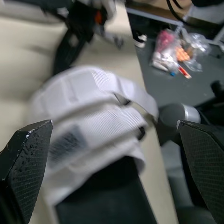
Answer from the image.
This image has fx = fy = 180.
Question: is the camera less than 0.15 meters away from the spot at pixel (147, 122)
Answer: No.

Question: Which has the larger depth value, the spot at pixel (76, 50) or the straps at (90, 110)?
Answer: The spot at pixel (76, 50).

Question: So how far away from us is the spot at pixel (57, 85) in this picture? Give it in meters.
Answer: 0.165 meters.

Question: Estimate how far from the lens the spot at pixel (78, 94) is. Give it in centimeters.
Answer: 15.4 centimeters.

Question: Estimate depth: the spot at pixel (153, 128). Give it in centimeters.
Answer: 25.3 centimeters.

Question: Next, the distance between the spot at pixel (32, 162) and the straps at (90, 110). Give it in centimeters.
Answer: 8.3 centimeters.

